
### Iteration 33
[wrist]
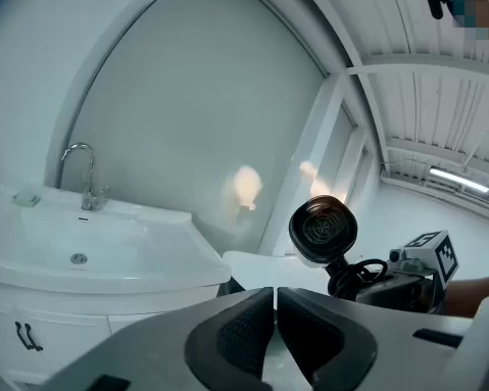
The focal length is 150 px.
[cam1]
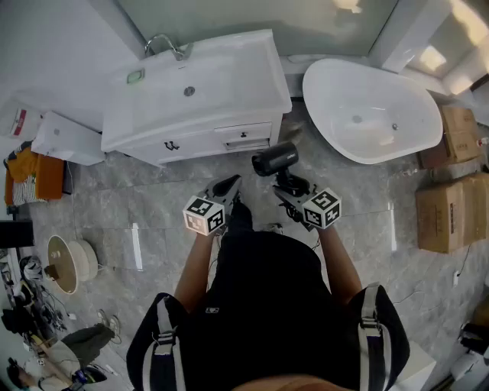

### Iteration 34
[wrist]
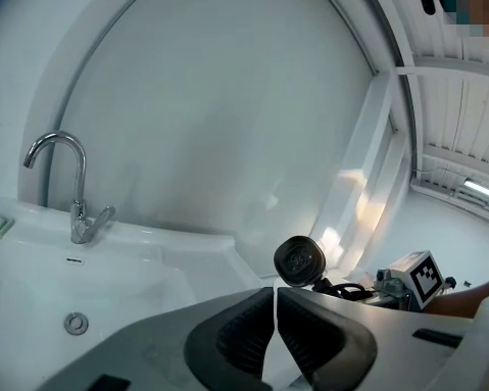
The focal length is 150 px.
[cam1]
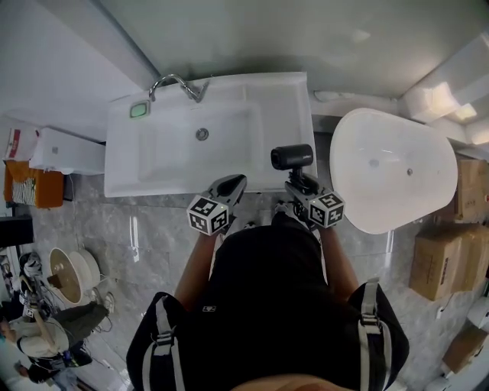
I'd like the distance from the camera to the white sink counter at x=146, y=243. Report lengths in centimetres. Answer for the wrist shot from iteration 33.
The depth is 58.0 centimetres.
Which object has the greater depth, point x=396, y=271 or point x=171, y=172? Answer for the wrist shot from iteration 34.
Point x=171, y=172 is deeper.
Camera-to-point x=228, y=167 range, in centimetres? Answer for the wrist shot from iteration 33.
Depth: 106.6 centimetres.
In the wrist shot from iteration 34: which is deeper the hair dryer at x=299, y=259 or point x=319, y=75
I think point x=319, y=75.
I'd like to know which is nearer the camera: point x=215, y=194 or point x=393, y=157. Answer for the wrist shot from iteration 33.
That's point x=215, y=194.
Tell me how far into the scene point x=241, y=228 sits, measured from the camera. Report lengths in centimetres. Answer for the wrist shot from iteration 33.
I'd estimate 127.1 centimetres.
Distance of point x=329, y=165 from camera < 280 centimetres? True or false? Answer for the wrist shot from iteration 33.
true
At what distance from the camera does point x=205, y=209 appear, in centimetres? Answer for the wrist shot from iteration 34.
Around 66.7 centimetres.
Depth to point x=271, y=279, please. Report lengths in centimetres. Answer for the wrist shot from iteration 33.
It's 93.1 centimetres away.
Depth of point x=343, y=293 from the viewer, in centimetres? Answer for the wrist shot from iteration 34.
It's 17.6 centimetres away.
